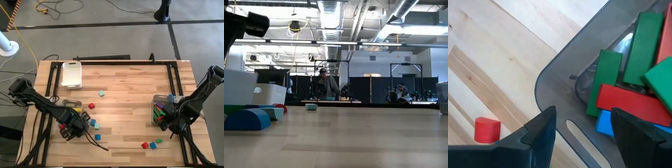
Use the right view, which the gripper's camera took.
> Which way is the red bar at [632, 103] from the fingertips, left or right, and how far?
right by 5.1 cm
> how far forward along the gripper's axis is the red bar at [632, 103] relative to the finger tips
4.1 cm
